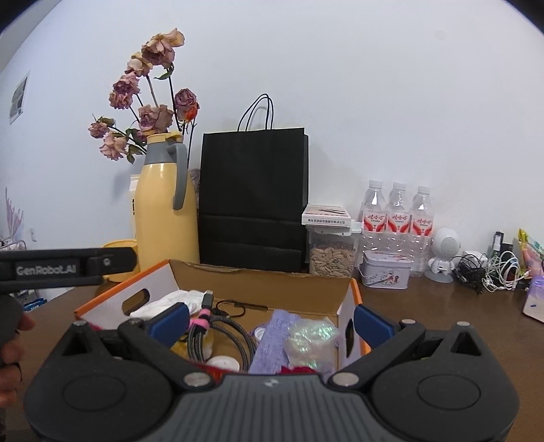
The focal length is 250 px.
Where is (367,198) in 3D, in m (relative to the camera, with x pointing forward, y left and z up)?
(0.583, -0.232, 0.115)

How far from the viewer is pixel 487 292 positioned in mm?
441

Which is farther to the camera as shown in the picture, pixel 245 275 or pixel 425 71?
pixel 425 71

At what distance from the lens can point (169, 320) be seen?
0.342ft

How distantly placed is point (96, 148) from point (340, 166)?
2.941 feet

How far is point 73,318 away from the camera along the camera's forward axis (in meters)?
0.329

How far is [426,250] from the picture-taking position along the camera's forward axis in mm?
543

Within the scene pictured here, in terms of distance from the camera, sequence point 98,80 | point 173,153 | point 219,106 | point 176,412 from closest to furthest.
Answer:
point 176,412
point 173,153
point 219,106
point 98,80

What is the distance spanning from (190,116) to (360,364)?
19.39 inches

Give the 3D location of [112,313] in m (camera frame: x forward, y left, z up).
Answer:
(0.287, 0.220, -0.093)

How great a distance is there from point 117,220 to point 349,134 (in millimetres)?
824

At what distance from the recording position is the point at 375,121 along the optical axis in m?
0.542

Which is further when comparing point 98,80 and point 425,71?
point 98,80

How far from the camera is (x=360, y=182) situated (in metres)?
0.592

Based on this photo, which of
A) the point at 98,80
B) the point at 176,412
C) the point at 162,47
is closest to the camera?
the point at 176,412

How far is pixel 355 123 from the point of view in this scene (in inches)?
21.90

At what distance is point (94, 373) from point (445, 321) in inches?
18.91

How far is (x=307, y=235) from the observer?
56.1 cm

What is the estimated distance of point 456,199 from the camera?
20.94 inches

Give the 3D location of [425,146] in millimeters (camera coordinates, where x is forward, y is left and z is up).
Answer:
(522, -389, 252)

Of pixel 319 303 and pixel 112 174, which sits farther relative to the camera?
pixel 112 174

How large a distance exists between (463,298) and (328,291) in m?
0.341

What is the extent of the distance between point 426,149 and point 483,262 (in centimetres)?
32.8
